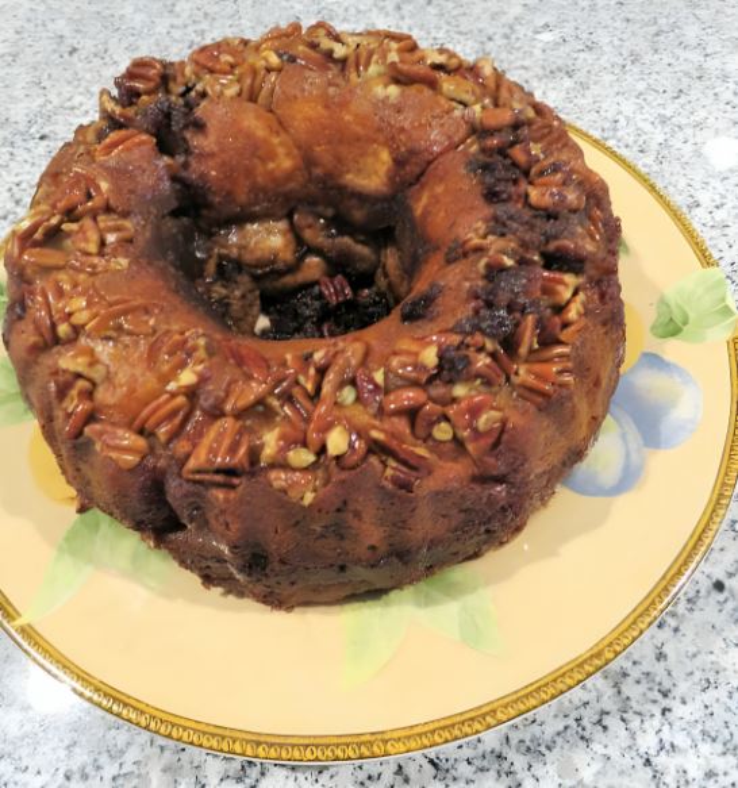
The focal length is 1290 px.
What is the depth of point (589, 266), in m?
0.439
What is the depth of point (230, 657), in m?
0.432
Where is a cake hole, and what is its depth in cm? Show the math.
Pixel: (299, 273)
Edge pixels: (196, 273), (404, 276)
Apparent size = √((404 − 196)² + (276 − 273)²) = 208 px
Real size ≈ 8.3 cm
Distance from the camera = focal length × real size ÷ apparent size = 1290 × 8.3 ÷ 208 = 51.5 cm
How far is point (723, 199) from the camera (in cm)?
63.0
